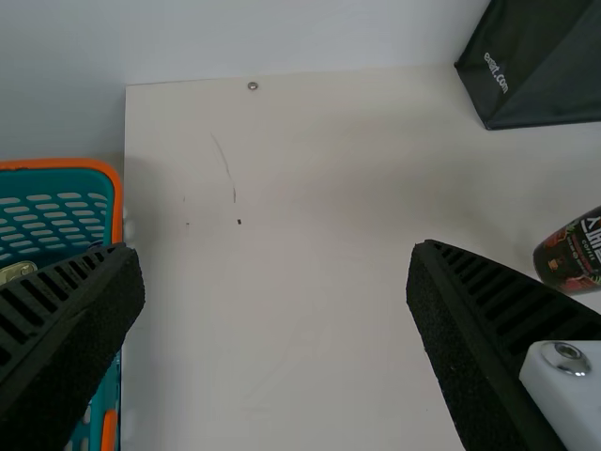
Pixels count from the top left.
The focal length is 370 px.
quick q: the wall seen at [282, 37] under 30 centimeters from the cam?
no
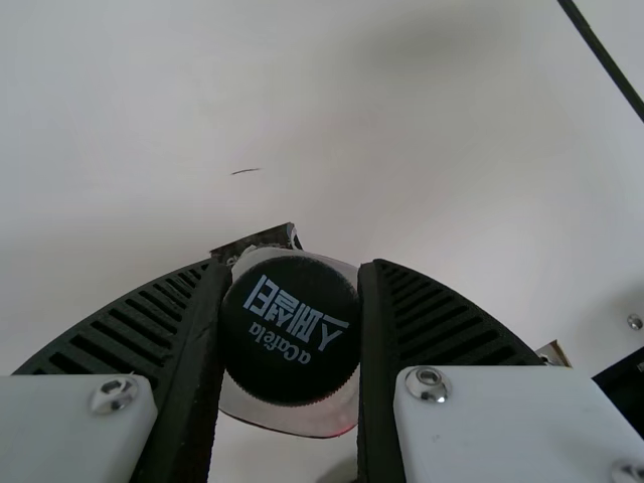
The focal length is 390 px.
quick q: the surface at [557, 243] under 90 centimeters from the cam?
yes
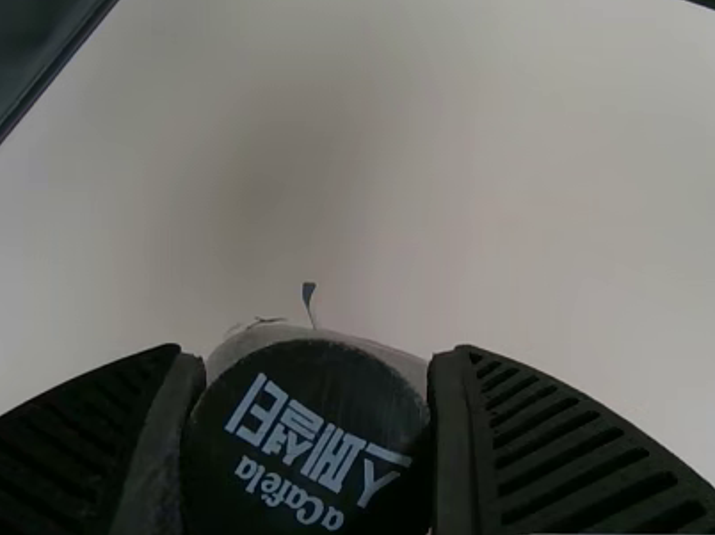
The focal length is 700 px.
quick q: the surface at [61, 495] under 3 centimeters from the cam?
no
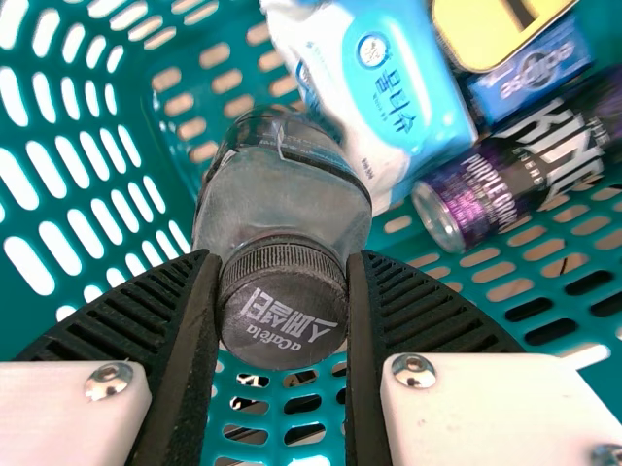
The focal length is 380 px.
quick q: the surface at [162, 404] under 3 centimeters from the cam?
no
